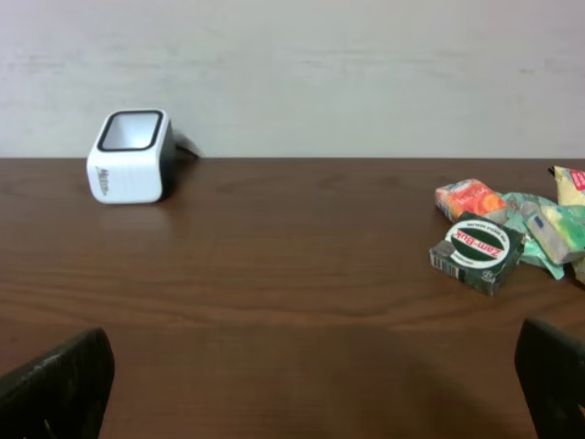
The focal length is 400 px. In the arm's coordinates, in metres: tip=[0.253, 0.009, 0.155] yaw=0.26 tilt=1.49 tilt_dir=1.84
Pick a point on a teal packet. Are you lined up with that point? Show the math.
Teal packet: pixel (523, 203)
Going straight down, the gripper lands: below the image
Gap right in the image: about 0.228 m
Gap up in the image: about 0.318 m
Image right, in the arm's axes = (cos(yaw), sin(yaw)) = (cos(0.26), sin(0.26)) = (0.966, 0.257)
Image up, in the arm's axes = (-sin(yaw), cos(yaw)) = (-0.257, 0.966)
Move = gap right * image right + gap up * image up = 0.228 * (0.966, 0.257) + 0.318 * (-0.257, 0.966) = (0.139, 0.366) m
Goal = tip + move = (0.253, 0.009) + (0.139, 0.366) = (0.392, 0.375) m
Length of the move = sqrt(0.139^2 + 0.366^2) = 0.392 m
Lined up (within 0.02 m)? 0.392 >= 0.02, so no
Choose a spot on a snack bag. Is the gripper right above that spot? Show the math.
Snack bag: pixel (466, 195)
Going straight down, the gripper lands: below the image
Gap right in the image: about 0.171 m
Gap up in the image: about 0.330 m
Image right, in the arm's axes = (cos(yaw), sin(yaw)) = (cos(0.26), sin(0.26)) = (0.966, 0.257)
Image up, in the arm's axes = (-sin(yaw), cos(yaw)) = (-0.257, 0.966)
Move = gap right * image right + gap up * image up = 0.171 * (0.966, 0.257) + 0.330 * (-0.257, 0.966) = (0.080, 0.363) m
Goal = tip + move = (0.253, 0.009) + (0.080, 0.363) = (0.333, 0.372) m
Length of the move = sqrt(0.080^2 + 0.363^2) = 0.372 m
Lined up (within 0.02 m)? 0.372 >= 0.02, so no
